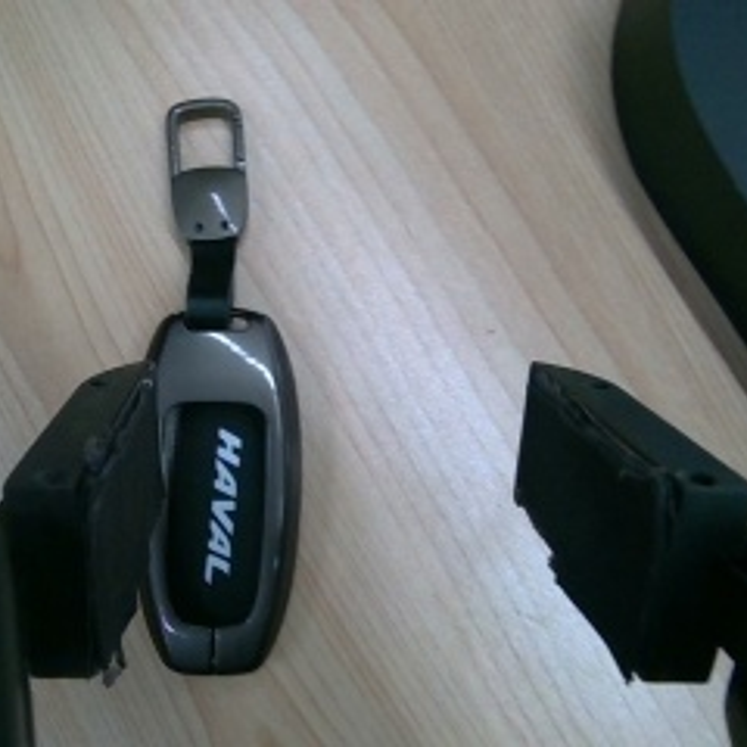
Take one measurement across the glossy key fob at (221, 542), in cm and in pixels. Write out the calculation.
Actual size ≈ 8.4 cm
Edge pixels: (218, 674), (228, 325)
Size in the image = √((228 - 218)² + (674 - 325)²) = 349 px
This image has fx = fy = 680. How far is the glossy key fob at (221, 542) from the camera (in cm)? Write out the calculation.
Distance = focal length · actual size / size in the image = 680 · 8.4 / 349 = 16.4 cm
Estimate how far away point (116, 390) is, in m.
0.09
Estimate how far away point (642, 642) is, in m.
0.07
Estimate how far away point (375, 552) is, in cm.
17.8
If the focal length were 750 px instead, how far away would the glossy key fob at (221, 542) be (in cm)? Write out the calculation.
Distance = focal length · actual size / size in the image = 750 · 8.4 / 349 = 18.1 cm
